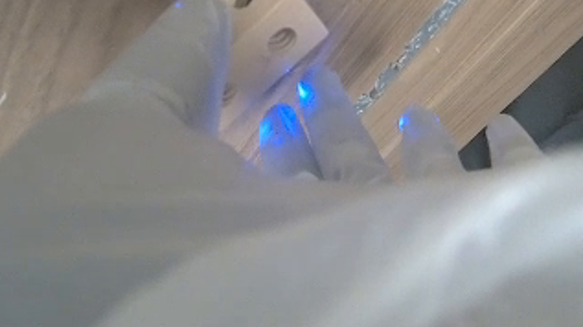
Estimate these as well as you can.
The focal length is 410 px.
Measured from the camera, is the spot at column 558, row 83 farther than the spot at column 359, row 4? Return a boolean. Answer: true
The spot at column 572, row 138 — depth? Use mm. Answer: Depth: 409 millimeters.
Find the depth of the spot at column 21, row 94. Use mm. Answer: Depth: 158 millimeters.
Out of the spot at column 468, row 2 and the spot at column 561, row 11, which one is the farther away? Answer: The spot at column 561, row 11, it's more distant.
